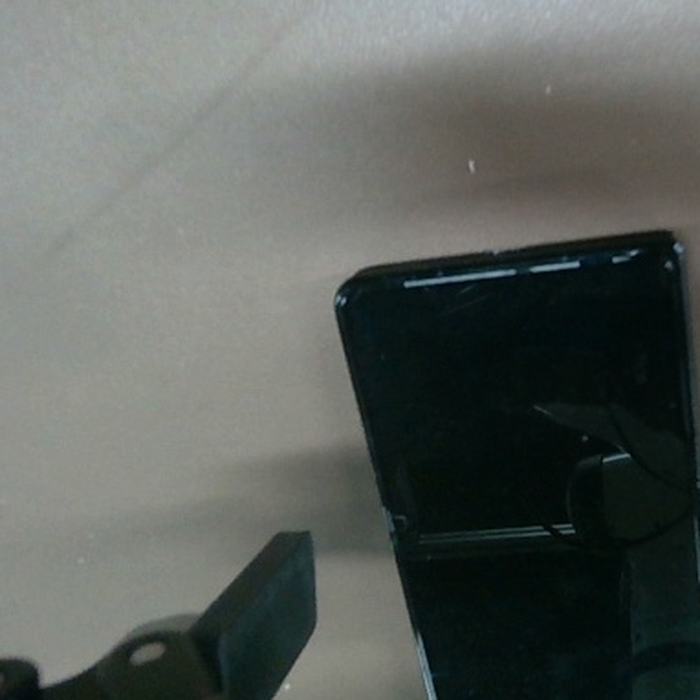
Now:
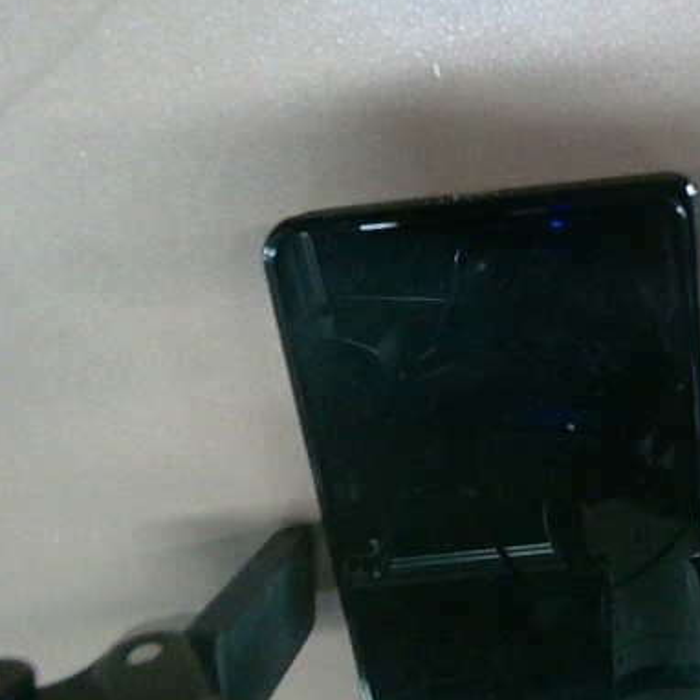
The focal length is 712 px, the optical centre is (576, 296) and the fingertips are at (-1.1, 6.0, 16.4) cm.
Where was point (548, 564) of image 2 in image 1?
[571, 544]
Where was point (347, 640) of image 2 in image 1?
[403, 598]
